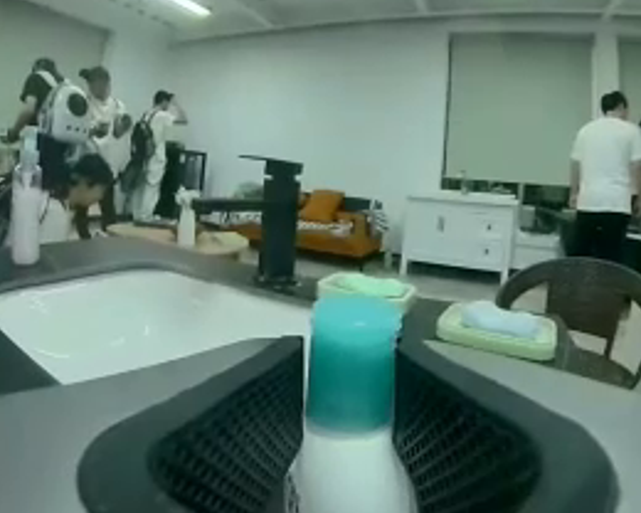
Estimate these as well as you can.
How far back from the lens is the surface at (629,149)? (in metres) 2.04 m
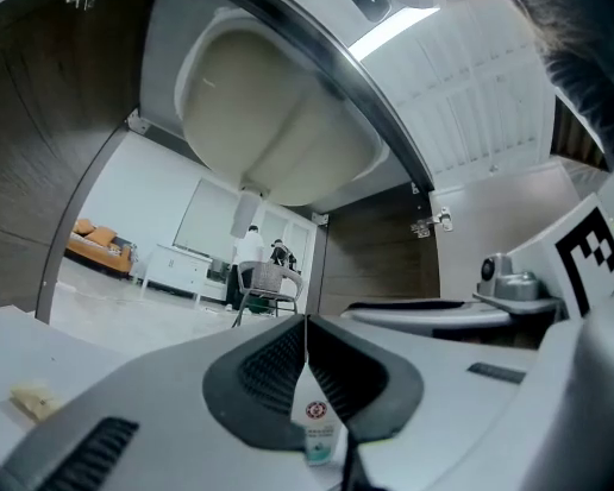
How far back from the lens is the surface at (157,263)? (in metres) 2.45 m
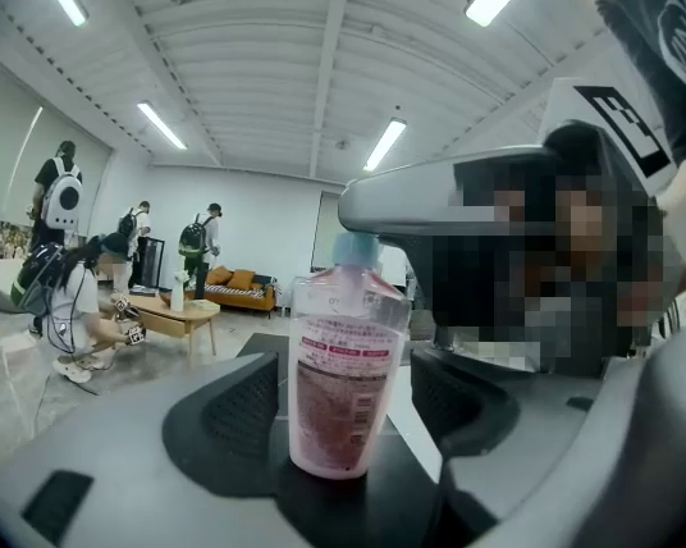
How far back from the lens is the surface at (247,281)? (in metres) 3.23 m
